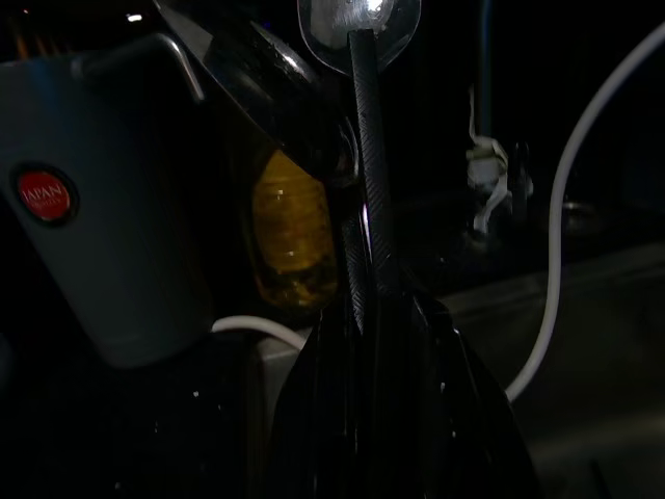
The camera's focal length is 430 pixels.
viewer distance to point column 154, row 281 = 12.7 inches
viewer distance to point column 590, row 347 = 16.7 inches
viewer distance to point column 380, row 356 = 3.4 inches
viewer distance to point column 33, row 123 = 10.2 inches
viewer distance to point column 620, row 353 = 17.1 inches
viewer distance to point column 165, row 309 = 13.1 inches
